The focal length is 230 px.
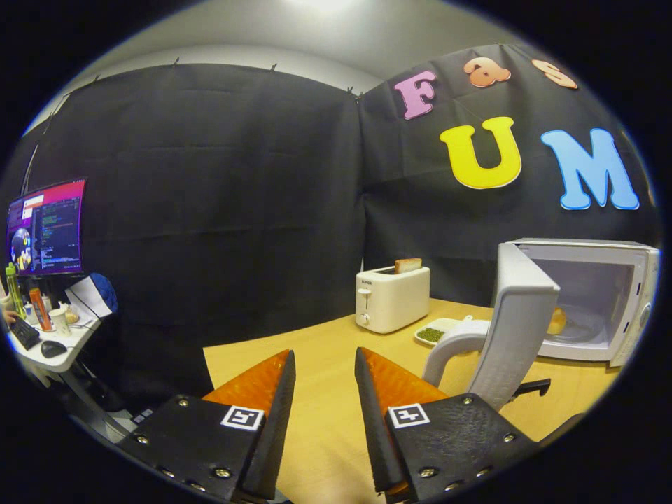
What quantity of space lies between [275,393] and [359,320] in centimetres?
50.1

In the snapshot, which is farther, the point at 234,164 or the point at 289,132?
the point at 289,132

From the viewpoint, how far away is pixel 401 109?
87.4 cm

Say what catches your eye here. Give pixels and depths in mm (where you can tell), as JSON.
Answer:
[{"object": "food", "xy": [558, 320]}, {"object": "counter", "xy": [320, 349], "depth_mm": 463}, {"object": "plate", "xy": [437, 331], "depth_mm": 481}, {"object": "microwave", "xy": [600, 293]}]

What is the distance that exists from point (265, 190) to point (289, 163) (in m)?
0.164

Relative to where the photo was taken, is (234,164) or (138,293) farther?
(234,164)

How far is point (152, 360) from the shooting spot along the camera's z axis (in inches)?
20.29

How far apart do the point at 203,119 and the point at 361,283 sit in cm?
84.9

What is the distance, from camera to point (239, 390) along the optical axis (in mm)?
81

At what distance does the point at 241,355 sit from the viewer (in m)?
0.412

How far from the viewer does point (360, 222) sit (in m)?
1.010

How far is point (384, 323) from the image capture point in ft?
1.683

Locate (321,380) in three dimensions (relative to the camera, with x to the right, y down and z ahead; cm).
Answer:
(-2.2, 25.4, 33.8)

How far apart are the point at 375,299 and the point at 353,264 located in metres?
0.476

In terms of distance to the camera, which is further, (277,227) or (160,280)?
(277,227)

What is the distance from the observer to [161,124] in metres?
0.503

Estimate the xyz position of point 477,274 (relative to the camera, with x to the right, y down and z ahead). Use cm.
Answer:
(48.7, 8.4, 67.7)

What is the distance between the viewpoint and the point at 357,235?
1.001 m
